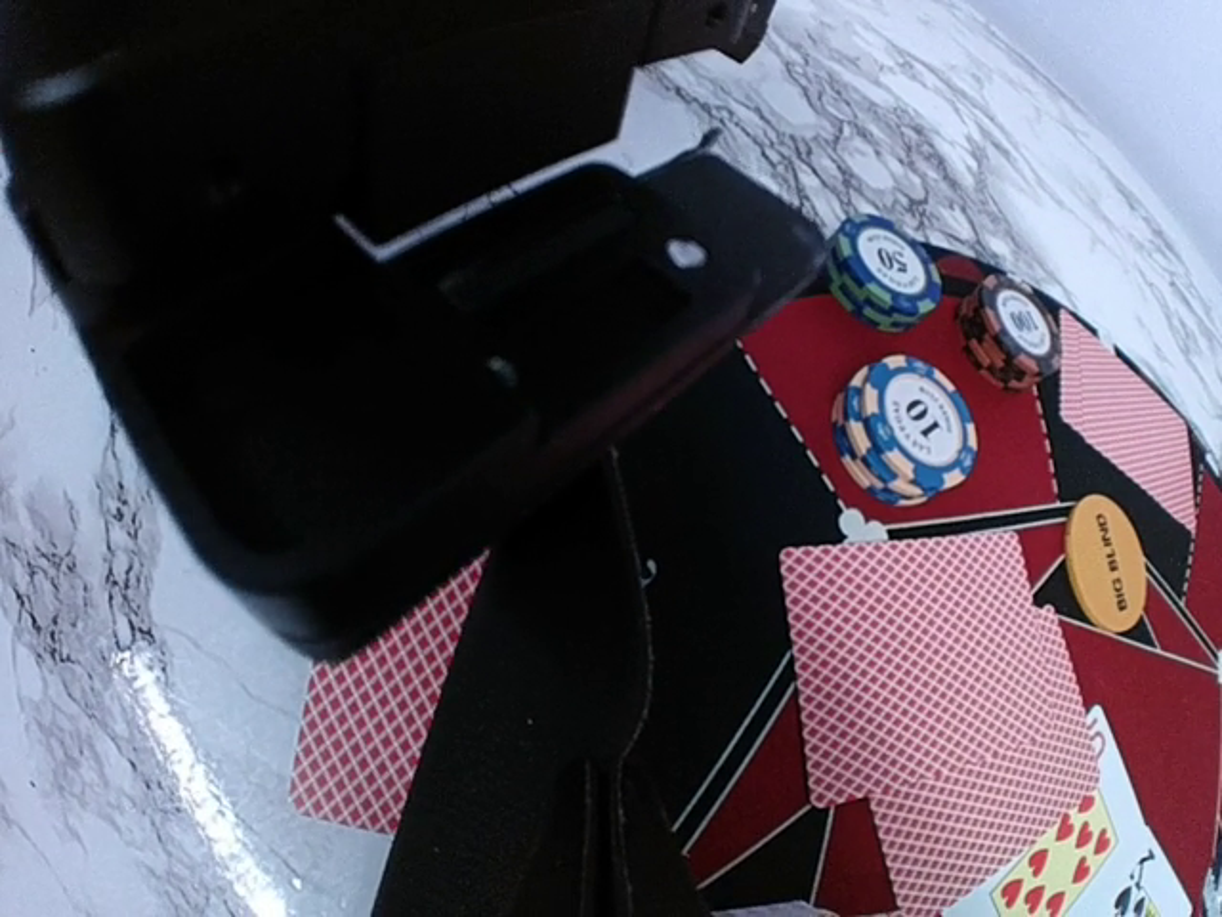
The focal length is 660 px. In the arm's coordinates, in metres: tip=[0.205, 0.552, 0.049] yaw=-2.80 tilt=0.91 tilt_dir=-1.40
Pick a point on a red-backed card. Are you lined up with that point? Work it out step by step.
Red-backed card: at (913, 635)
Where the gripper would land, going straight down: (565, 777)
Offset right in the picture ≈ 0.091 m
Offset up in the picture ≈ 0.028 m
Picture right, in the arm's axes = (cos(yaw), sin(yaw)) = (cos(-2.80), sin(-2.80)) = (-0.942, -0.335)
Picture up, in the arm's axes = (-sin(yaw), cos(yaw)) = (0.335, -0.942)
Move = offset right * picture right + offset up * picture up = 0.091 * (-0.942, -0.335) + 0.028 * (0.335, -0.942) = (-0.076, -0.057) m
Goal = tip + move = (0.205, 0.552) + (-0.076, -0.057) = (0.129, 0.495) m
Length of the move = sqrt((-0.076)^2 + (-0.057)^2) = 0.095 m
Lined up (within 0.02 m)? 0.095 >= 0.02, so no
